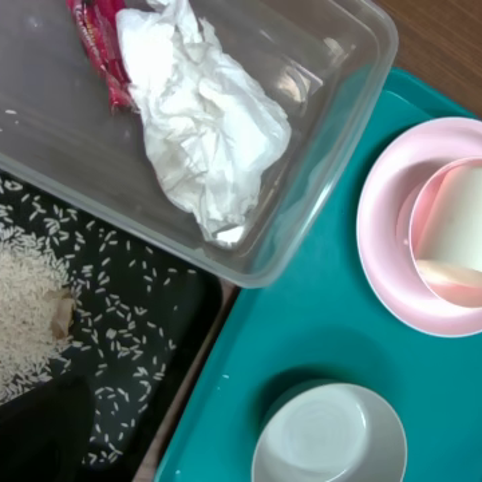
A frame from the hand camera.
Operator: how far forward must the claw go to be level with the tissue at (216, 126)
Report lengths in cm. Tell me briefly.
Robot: 23.0 cm in the pointing direction.
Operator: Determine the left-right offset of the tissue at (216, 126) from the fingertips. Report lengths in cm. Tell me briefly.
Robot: 5.9 cm to the left, roughly.
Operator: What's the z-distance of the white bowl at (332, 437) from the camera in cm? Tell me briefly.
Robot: 36.8 cm or so.
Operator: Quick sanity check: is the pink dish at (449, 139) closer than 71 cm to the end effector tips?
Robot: yes
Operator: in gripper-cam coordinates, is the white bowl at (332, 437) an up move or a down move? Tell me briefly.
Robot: Looks like down.
